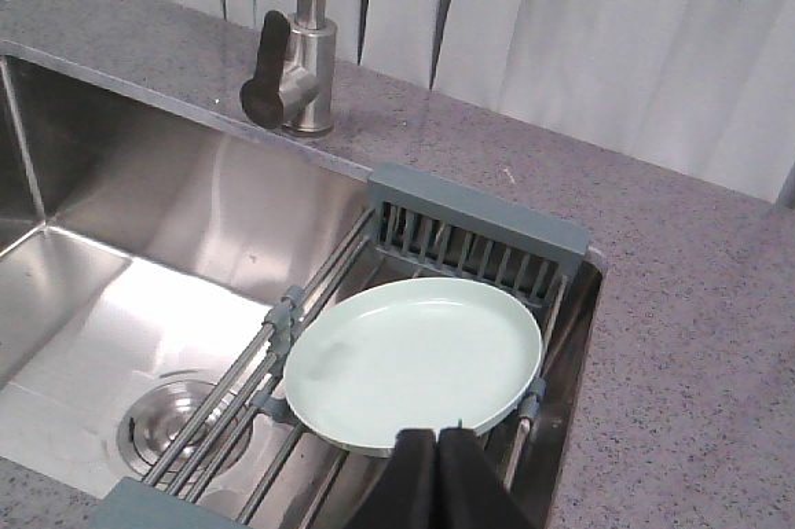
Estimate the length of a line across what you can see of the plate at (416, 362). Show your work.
Real size ≈ 17.7 cm
Opposite edges: (287, 394), (539, 332)
Size in the image = √((539 - 287)² + (394 - 332)²) = 260 px
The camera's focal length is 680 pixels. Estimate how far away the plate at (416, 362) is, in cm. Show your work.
Depth = focal length · real size / size in the image = 680 · 17.7 / 260 = 46.3 cm
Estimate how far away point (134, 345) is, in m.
0.644
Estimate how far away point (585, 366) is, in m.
0.462
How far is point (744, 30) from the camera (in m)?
0.592
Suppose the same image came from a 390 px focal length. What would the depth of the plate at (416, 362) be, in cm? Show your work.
Depth = focal length · real size / size in the image = 390 · 17.7 / 260 = 26.6 cm
